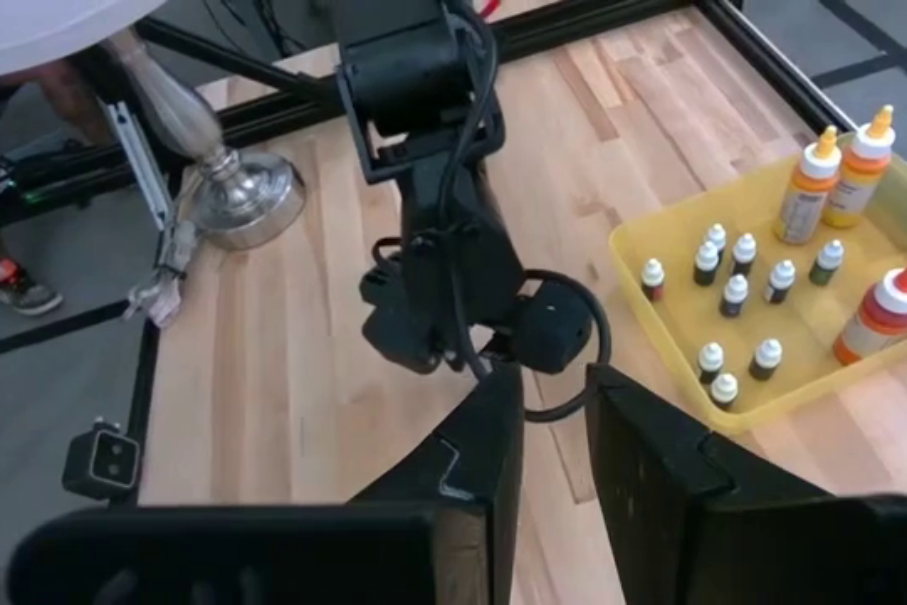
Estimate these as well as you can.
Tell me if the bottle at (867, 158) would slide into a 6 cm opening without touching the sides. Write 1 for yes and 0 for no. -> 1
Work out how long the bottle at (867, 158) is. No need to be exact. Reply in plain English. -> It's about 11 cm long.
